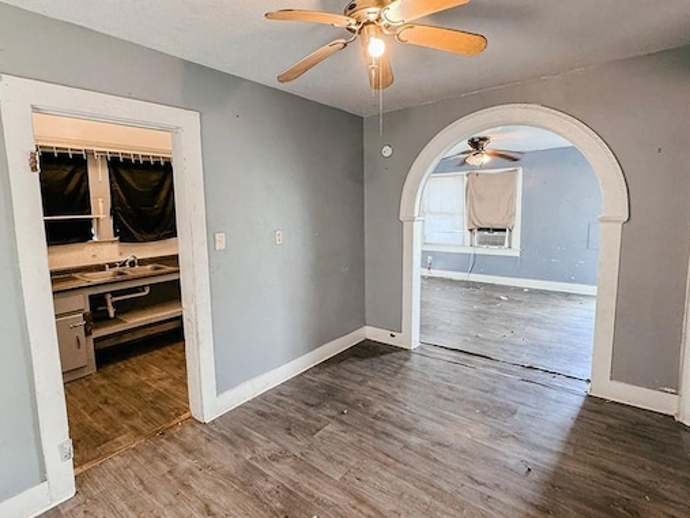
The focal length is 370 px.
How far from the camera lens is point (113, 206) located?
3717 millimetres

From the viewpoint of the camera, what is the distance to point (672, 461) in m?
2.16

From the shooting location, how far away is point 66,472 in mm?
1798

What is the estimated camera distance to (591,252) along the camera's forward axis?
602 cm

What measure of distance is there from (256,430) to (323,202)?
75.4 inches

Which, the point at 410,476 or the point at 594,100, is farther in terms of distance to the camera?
the point at 594,100

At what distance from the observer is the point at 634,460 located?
2.17m

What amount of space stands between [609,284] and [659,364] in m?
0.59

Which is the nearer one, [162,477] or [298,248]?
[162,477]

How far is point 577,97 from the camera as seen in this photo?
105 inches

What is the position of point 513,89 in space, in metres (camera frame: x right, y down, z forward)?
(1.30, -1.32, 2.89)

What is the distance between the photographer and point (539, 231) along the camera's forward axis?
21.3ft

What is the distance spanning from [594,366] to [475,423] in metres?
1.08

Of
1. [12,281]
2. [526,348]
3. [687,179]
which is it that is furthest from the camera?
[526,348]

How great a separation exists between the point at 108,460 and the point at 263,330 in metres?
1.23

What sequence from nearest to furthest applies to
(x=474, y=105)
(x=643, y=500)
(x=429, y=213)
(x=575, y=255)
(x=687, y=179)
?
(x=643, y=500)
(x=687, y=179)
(x=474, y=105)
(x=575, y=255)
(x=429, y=213)

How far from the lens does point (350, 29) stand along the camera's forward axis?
155cm

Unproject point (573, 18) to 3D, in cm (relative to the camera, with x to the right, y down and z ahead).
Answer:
(114, -121, 188)

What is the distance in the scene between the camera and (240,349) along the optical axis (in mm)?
2680

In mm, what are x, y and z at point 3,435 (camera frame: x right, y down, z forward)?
(-1564, 805, 1600)

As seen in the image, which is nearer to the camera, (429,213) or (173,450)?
(173,450)

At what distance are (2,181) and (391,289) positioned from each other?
306cm

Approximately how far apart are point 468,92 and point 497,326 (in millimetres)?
2747
